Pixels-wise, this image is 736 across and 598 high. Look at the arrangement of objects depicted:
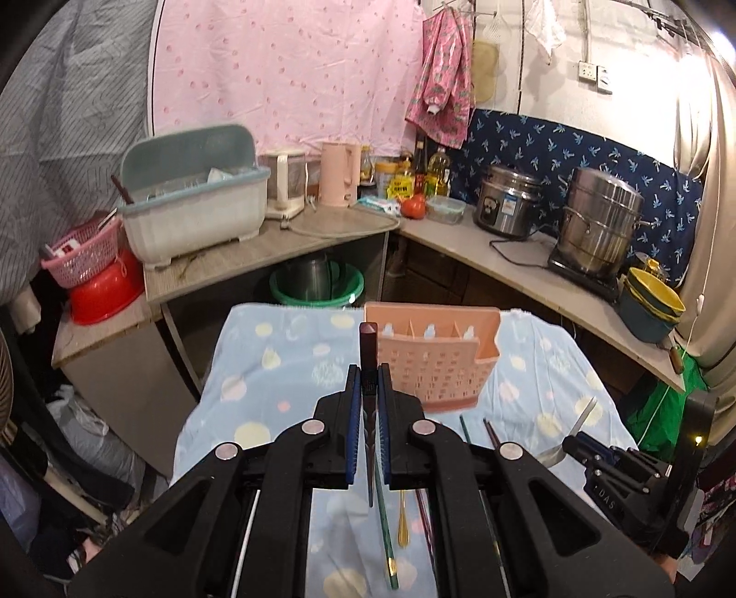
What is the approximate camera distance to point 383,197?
114.3 centimetres

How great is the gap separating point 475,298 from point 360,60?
1.07 metres

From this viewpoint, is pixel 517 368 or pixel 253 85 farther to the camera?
pixel 253 85

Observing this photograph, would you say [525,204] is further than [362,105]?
No

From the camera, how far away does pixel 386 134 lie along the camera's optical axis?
1.21 meters

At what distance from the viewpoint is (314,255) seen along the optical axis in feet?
3.04

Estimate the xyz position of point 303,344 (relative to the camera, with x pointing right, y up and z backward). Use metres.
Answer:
(-0.114, -0.080, -0.482)

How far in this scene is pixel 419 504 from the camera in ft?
0.90

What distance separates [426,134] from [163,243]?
1214mm

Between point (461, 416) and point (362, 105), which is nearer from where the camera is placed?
point (461, 416)

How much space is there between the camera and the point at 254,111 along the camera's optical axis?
2.356 feet

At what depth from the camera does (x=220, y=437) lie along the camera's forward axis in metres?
0.32

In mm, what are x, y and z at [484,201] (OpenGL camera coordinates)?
(448, 377, -987)

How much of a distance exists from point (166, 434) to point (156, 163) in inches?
31.65

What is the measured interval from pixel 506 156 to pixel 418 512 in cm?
136.3

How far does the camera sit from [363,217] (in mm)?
934

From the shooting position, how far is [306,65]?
0.74m

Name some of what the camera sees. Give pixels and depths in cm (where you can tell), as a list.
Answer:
- steel pot [598,221]: 61.6 cm
- pink kettle [338,173]: 94.1 cm
- dark red chopstick [368,341]
- green basin [350,286]: 105.5 cm
- rice cooker [508,203]: 91.5 cm
- pink perforated holder [437,368]: 34.5 cm
